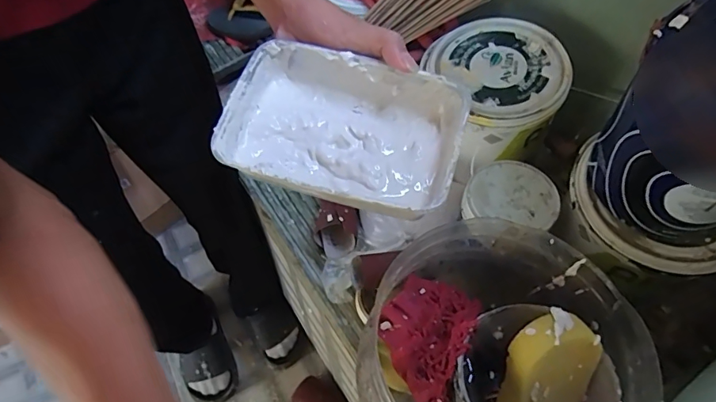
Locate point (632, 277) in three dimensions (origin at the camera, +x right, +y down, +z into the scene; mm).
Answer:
(296, 83, 490)

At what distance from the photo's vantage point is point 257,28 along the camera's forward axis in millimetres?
894

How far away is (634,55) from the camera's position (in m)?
0.57

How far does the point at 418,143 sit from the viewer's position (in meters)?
0.35

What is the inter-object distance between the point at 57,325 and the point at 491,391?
0.41 metres

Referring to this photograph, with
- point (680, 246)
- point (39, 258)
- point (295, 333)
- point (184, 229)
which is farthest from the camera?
point (184, 229)

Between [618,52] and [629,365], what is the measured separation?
398mm

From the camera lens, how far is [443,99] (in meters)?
0.35

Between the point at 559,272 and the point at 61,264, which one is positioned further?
the point at 559,272

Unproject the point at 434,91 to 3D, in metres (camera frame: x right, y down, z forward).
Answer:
(0.058, -0.083, 0.344)

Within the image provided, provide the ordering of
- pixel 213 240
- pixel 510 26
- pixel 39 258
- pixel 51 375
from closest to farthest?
pixel 51 375
pixel 39 258
pixel 510 26
pixel 213 240

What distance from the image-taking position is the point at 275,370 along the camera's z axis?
3.539 ft

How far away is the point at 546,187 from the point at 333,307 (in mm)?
314

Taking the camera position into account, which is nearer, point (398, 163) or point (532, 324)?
point (398, 163)

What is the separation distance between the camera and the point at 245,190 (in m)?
0.72

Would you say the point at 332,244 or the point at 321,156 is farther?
the point at 332,244

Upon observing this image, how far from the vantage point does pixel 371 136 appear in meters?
0.35

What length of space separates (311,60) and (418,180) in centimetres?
12.6

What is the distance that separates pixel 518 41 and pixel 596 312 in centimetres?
34.7

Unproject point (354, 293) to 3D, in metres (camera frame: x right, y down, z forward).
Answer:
(-0.005, 0.126, 0.620)

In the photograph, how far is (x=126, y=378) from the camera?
251 millimetres

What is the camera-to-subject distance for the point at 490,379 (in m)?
0.50

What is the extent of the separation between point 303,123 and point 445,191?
0.414ft
